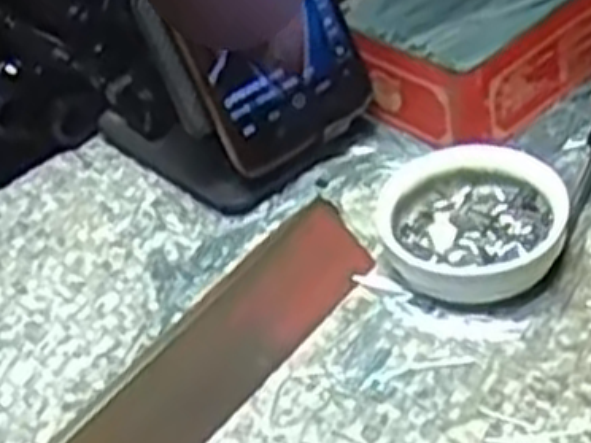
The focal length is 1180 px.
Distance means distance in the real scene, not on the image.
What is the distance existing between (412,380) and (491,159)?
10.3 centimetres

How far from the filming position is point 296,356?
44.9cm

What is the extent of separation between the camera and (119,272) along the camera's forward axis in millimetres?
504

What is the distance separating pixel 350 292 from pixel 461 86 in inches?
4.06

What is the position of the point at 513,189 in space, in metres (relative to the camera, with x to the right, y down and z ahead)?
(0.089, -0.013, 0.478)

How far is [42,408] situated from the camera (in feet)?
1.48

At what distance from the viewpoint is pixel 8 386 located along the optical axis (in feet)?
1.52

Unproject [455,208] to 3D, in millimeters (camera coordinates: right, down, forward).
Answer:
(66, -5, 486)

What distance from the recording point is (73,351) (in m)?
0.47

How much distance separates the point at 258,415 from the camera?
1.413ft

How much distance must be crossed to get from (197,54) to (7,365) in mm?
151

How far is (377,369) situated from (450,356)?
28 millimetres

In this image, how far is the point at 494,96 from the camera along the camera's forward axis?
0.51m

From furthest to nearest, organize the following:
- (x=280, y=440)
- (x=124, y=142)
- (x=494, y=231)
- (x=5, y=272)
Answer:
(x=124, y=142), (x=5, y=272), (x=494, y=231), (x=280, y=440)

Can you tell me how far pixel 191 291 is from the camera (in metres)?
0.49

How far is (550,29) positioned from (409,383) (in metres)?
0.19

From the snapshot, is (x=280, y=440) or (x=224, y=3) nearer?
(x=280, y=440)

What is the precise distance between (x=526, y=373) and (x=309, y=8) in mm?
190

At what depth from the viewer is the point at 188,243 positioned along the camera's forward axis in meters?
0.51

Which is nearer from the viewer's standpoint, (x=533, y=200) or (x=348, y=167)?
(x=533, y=200)

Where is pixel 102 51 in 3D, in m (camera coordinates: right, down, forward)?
(-0.096, -0.085, 0.587)

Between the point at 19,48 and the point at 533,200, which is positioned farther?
the point at 19,48

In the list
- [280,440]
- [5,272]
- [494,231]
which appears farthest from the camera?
[5,272]
